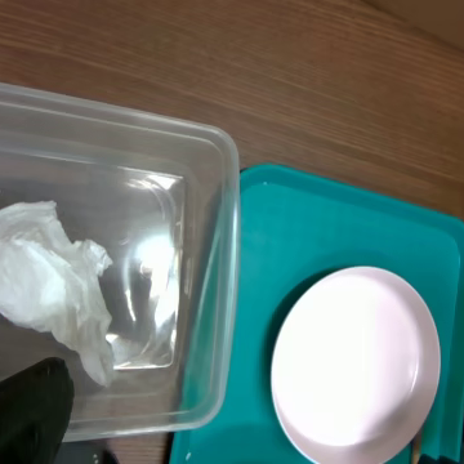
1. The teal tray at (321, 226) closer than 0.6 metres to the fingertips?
Yes
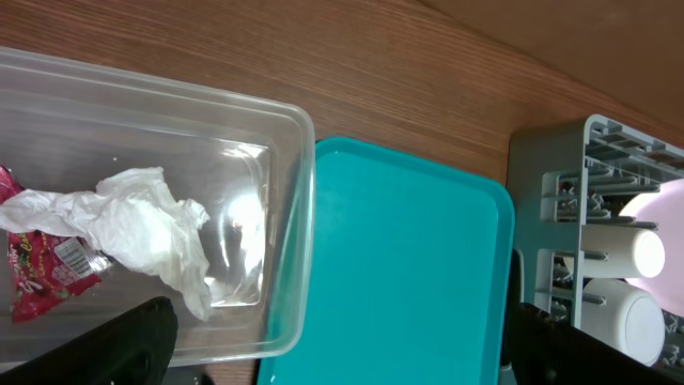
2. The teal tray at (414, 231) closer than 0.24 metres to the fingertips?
No
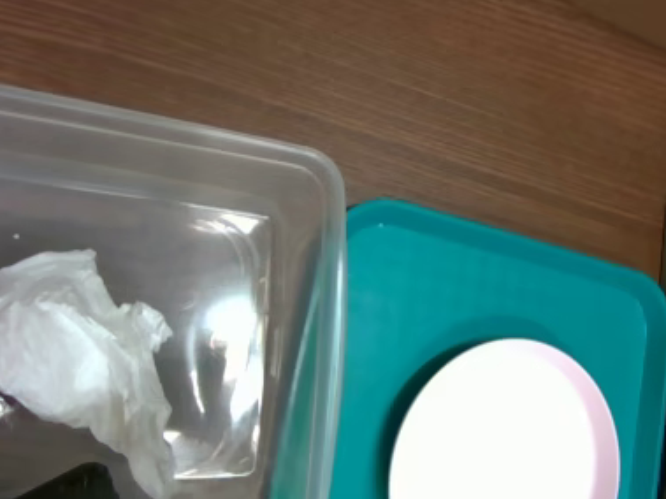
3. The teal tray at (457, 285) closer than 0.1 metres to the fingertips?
No
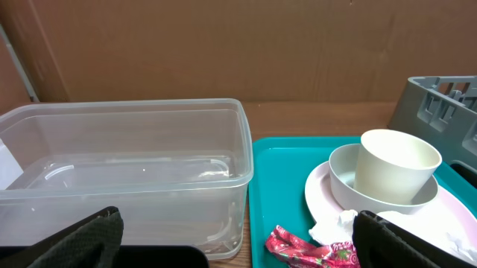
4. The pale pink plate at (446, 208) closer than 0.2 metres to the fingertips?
No
